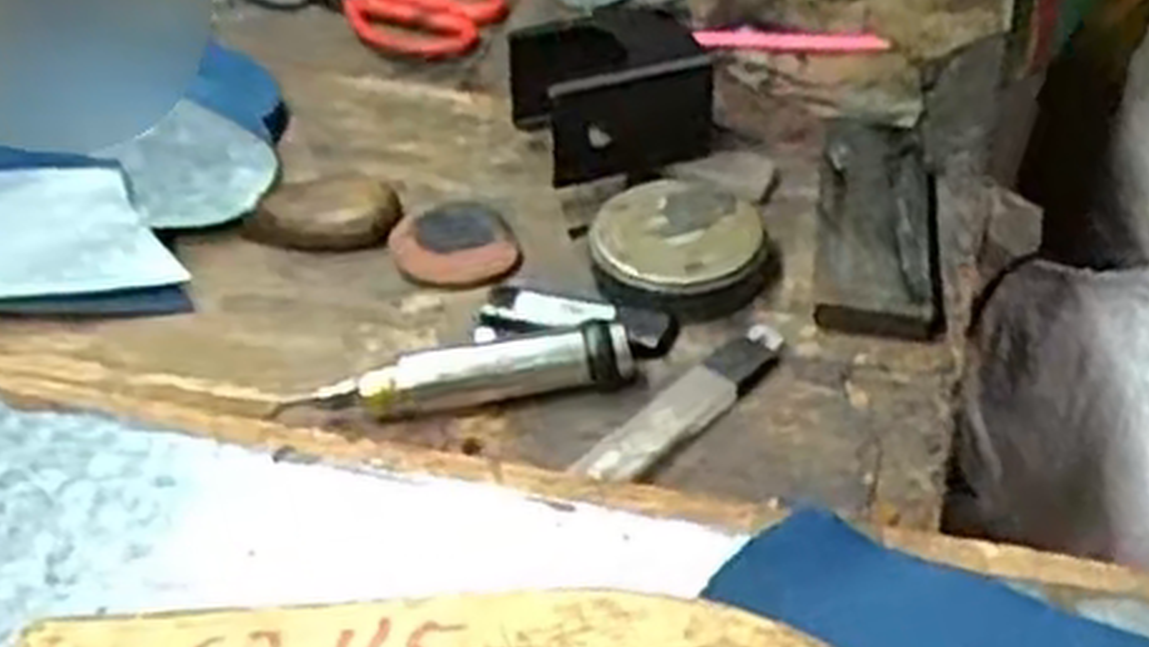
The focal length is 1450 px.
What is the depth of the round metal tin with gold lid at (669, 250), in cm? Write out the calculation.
Endpoints: (587, 250), (773, 250)
Actual size ~ 8.3 cm
Size in the image = 773 - 587 = 186 px
Depth = focal length * actual size / size in the image = 1450 * 8.3 / 186 = 64.7 cm
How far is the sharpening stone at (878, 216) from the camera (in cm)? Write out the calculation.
Endpoints: (880, 122), (879, 338)
Actual size ~ 10.1 cm
Size in the image = sqrt((880 - 879)**2 + (338 - 122)**2) = 216 px
Depth = focal length * actual size / size in the image = 1450 * 10.1 / 216 = 67.8 cm
